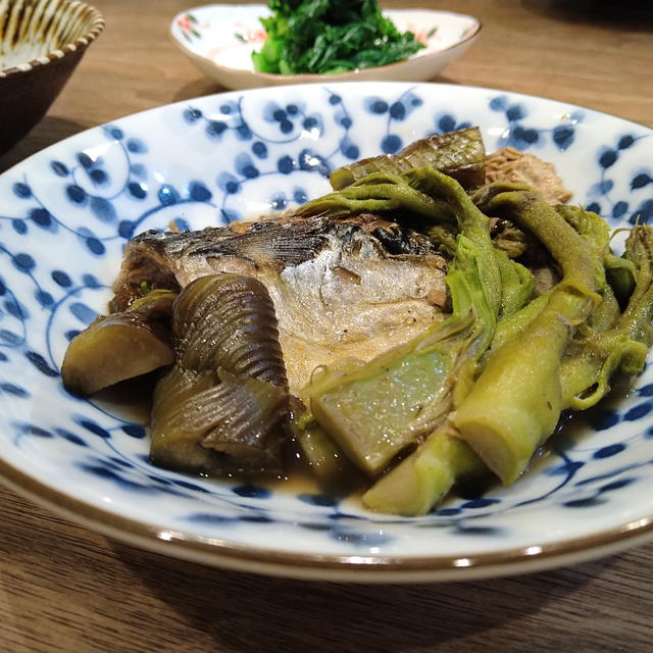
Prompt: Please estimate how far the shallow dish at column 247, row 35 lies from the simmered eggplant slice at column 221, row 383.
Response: 296 mm

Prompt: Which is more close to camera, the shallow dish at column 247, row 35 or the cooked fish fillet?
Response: the cooked fish fillet

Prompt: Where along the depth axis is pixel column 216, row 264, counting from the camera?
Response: 241 mm

